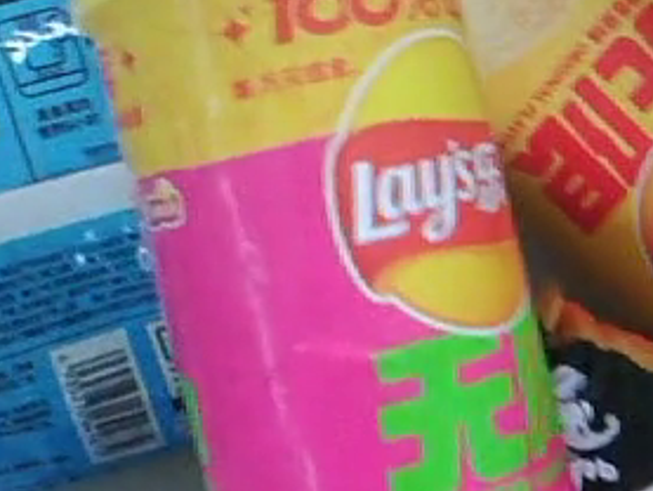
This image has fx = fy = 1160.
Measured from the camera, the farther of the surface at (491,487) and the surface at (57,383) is the surface at (57,383).
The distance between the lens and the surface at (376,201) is 184 mm.
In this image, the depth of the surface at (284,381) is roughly 185 mm.
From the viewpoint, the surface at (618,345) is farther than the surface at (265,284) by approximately 52 mm.
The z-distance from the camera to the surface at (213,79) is 185 mm.
